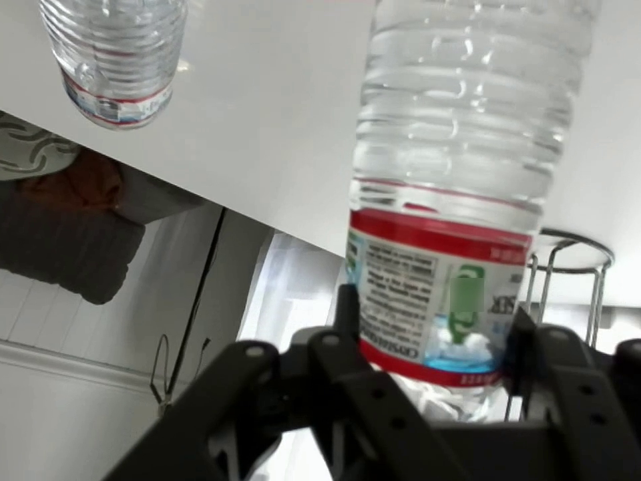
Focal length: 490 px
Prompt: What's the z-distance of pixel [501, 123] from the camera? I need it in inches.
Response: 5.0 in

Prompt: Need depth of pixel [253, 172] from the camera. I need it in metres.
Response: 0.538 m

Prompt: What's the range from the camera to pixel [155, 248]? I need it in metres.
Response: 1.932 m

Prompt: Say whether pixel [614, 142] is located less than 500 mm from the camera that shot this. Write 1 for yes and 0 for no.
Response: 1

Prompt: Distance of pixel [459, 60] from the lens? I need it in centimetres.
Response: 12.7 cm

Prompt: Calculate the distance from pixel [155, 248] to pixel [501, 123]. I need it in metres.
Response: 1.933 m

